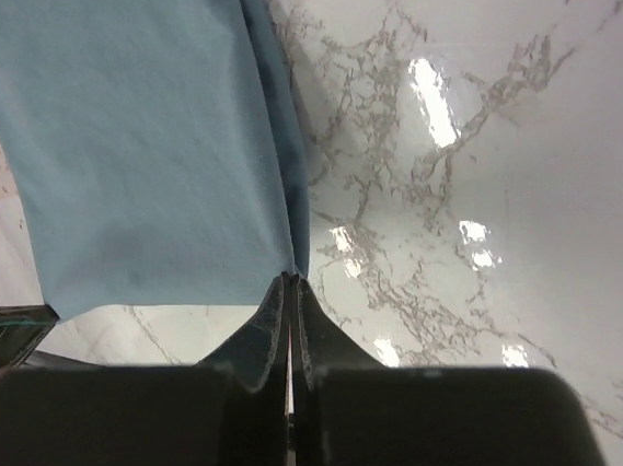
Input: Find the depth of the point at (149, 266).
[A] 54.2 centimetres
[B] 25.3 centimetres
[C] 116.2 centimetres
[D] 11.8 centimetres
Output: [B] 25.3 centimetres
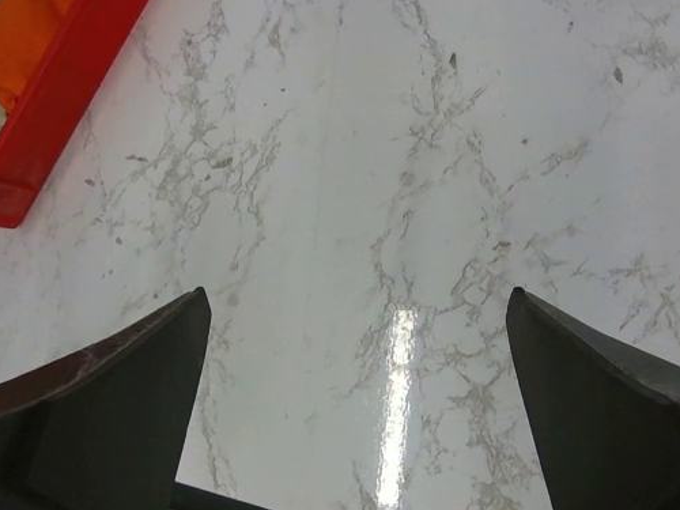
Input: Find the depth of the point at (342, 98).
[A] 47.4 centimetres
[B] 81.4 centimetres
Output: [A] 47.4 centimetres
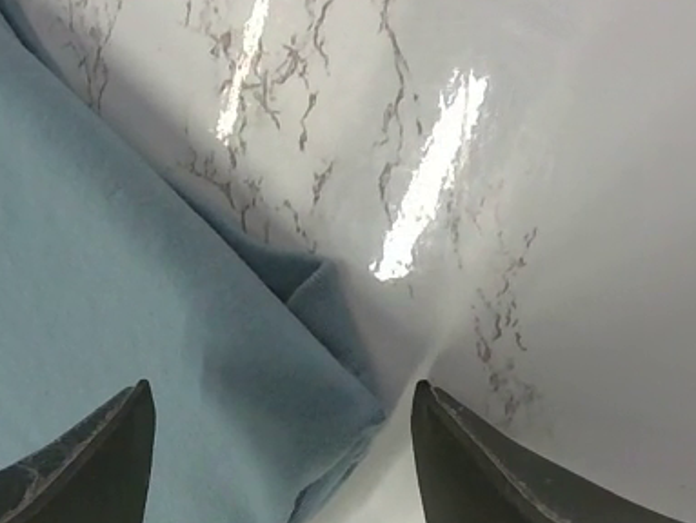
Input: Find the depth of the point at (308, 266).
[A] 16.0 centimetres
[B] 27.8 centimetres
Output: [A] 16.0 centimetres
